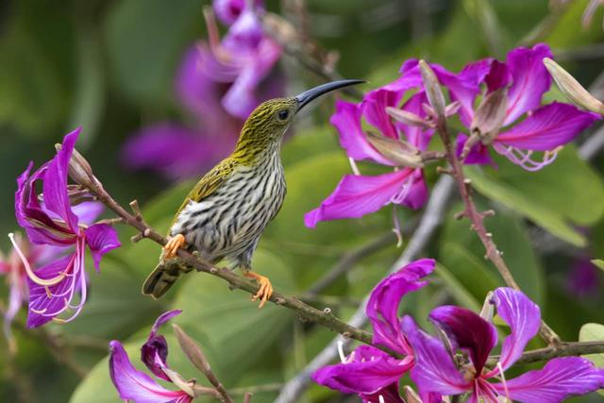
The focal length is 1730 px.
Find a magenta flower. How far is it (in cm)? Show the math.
Pixel: (57, 234)
Edges: (62, 321), (64, 138)
Apparent size = sqrt((64 - 62)^2 + (321 - 138)^2) = 183 px
Real size: about 8.2 cm
Depth = focal length * real size / apparent size = 1730 * 8.2 / 183 = 77.5 cm
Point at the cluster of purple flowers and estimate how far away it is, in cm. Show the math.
Pixel: (418, 128)
Edges: (305, 219), (596, 114)
Apparent size = sqrt((596 - 305)^2 + (219 - 114)^2) = 309 px
Real size: about 15.1 cm
Depth = focal length * real size / apparent size = 1730 * 15.1 / 309 = 84.5 cm
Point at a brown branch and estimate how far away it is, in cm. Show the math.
Pixel: (480, 223)
Edges: (437, 125), (548, 344)
Apparent size = sqrt((548 - 437)^2 + (344 - 125)^2) = 246 px
Real size: about 11.2 cm
Depth = focal length * real size / apparent size = 1730 * 11.2 / 246 = 78.8 cm
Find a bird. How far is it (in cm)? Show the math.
Pixel: (235, 198)
Edges: (156, 298), (333, 81)
Apparent size = sqrt((333 - 156)^2 + (298 - 81)^2) = 280 px
Real size: about 14.3 cm
Depth = focal length * real size / apparent size = 1730 * 14.3 / 280 = 88.4 cm
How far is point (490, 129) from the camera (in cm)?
82.7
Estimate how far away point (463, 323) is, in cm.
70.9
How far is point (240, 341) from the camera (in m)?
1.06
